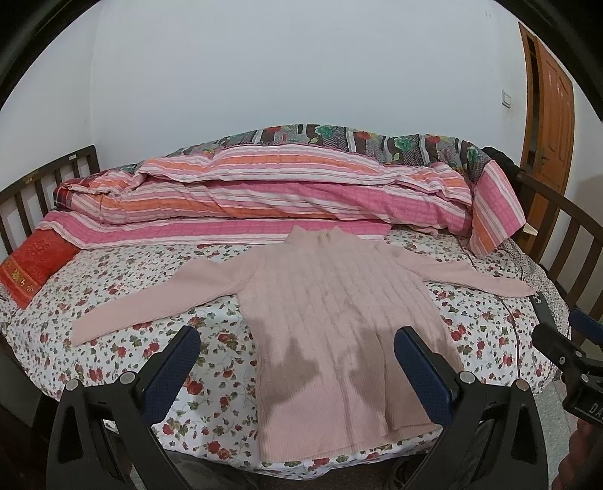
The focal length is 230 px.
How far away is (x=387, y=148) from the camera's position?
0.684 meters

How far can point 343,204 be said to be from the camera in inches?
24.32

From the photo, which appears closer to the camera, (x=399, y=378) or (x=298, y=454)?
(x=298, y=454)

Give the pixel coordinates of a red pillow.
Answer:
(34, 264)

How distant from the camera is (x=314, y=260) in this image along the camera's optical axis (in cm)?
51.4

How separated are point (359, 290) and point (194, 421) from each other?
13.98 inches

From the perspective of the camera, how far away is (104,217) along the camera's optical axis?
58.7 cm

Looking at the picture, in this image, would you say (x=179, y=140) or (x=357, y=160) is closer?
(x=357, y=160)

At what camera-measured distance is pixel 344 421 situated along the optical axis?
0.252m

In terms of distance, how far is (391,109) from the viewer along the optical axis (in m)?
0.671

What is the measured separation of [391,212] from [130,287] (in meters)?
0.695

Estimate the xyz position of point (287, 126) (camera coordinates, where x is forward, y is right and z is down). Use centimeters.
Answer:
(67.8, -3.5, -45.1)

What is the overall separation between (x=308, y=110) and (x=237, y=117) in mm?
262

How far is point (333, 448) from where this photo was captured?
9.01 inches

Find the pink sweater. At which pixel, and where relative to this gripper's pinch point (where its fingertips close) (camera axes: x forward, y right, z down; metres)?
(339,320), offset (0.234, 0.068, 0.060)

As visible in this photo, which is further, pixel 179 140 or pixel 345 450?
pixel 179 140

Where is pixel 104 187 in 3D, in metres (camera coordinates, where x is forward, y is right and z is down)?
(0.573, -0.682, -0.263)

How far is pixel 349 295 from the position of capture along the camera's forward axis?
412 mm

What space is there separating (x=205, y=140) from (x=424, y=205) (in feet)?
2.677
